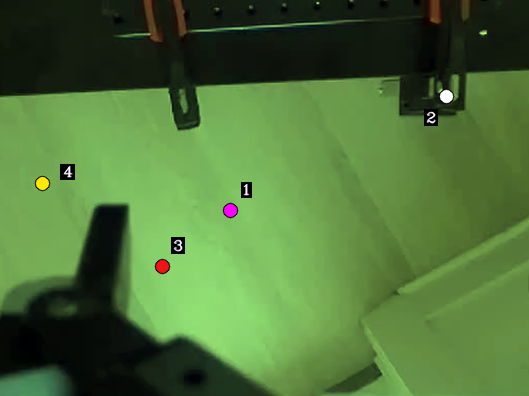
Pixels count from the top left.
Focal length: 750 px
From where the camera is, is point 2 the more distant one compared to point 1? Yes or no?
No
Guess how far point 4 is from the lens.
About 1.35 metres
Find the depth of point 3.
About 1.39 metres
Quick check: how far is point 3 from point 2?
About 0.90 metres
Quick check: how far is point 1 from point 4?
About 0.35 metres
